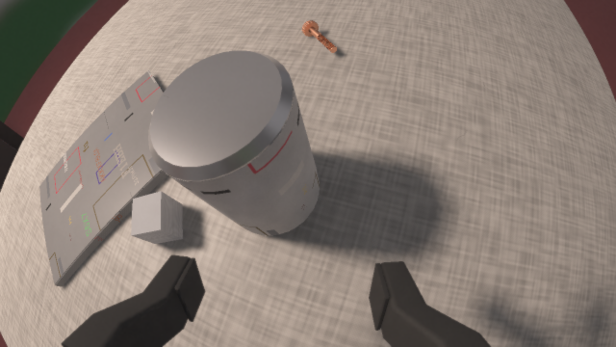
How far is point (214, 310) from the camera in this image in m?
0.176

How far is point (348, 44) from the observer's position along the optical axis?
26.9 centimetres

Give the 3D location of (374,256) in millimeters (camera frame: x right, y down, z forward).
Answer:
(46, 58, 178)

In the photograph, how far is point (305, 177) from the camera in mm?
153

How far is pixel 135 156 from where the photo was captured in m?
0.236

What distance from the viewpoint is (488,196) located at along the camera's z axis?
0.181 metres

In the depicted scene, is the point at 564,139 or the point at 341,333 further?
the point at 564,139

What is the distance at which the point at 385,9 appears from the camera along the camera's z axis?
293 mm

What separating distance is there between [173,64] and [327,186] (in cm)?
26.6

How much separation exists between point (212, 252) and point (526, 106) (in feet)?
1.066

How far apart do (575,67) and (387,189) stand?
34.2 centimetres

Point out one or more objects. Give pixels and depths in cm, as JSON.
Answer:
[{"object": "book", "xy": [100, 178], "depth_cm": 23.3}, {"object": "cube", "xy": [157, 218], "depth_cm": 18.0}, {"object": "can", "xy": [238, 141], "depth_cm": 10.0}, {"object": "bolt", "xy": [312, 30], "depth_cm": 26.9}]

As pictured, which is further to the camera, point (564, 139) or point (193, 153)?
point (564, 139)

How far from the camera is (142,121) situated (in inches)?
10.03

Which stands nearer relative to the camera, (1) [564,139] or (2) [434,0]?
(1) [564,139]

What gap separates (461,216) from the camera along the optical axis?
0.587 feet

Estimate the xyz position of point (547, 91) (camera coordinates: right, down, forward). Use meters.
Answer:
(0.269, -0.093, 0.211)

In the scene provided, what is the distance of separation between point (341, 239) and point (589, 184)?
256 millimetres
